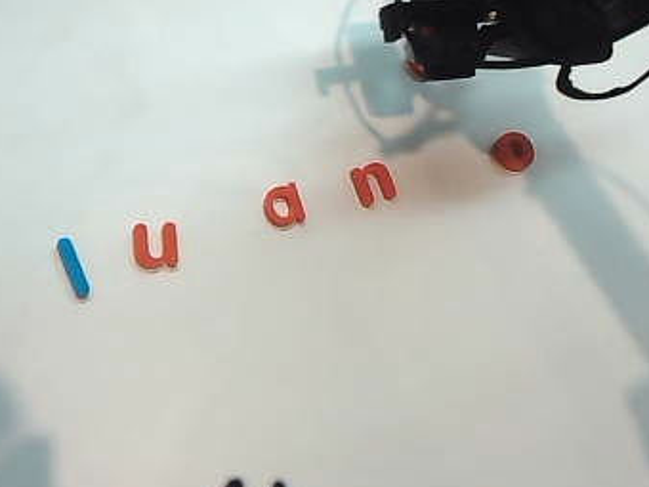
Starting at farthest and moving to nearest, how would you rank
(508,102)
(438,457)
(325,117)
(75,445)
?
(508,102) → (325,117) → (438,457) → (75,445)

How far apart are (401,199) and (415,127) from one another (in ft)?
0.160

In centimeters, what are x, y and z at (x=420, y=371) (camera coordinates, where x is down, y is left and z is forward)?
(6.9, -5.2, 47.5)

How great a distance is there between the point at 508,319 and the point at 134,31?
0.269 meters

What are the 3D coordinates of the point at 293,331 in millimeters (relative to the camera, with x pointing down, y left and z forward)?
(46, 17, 463)

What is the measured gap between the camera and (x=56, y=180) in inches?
17.77

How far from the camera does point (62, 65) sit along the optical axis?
47.1 centimetres

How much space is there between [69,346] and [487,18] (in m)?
0.259

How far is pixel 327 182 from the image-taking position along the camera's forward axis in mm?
492

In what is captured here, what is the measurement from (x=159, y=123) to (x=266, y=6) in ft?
0.338

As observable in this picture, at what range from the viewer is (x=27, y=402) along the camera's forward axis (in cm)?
41.9

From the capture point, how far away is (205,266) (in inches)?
18.10

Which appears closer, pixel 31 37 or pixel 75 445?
pixel 75 445

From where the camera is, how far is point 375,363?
46.9 cm

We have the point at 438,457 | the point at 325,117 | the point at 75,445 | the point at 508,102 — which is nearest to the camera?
the point at 75,445

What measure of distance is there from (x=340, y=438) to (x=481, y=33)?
216mm

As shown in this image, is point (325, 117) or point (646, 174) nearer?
point (325, 117)

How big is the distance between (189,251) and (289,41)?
0.145 meters

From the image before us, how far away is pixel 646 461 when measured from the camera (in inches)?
19.49

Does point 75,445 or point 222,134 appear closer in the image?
point 75,445

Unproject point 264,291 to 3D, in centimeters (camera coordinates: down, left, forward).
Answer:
(2.5, 3.2, 46.5)

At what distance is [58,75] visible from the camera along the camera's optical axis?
0.468 m

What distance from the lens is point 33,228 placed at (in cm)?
44.2
